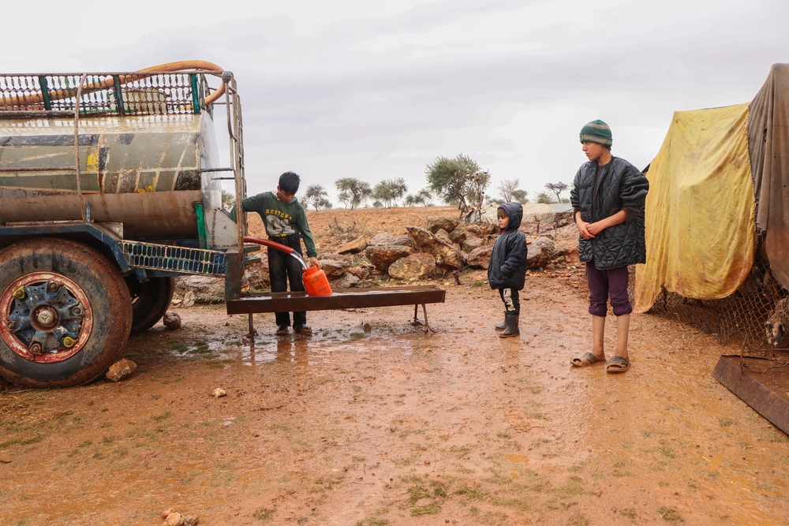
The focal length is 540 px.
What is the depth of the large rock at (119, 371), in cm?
456.6
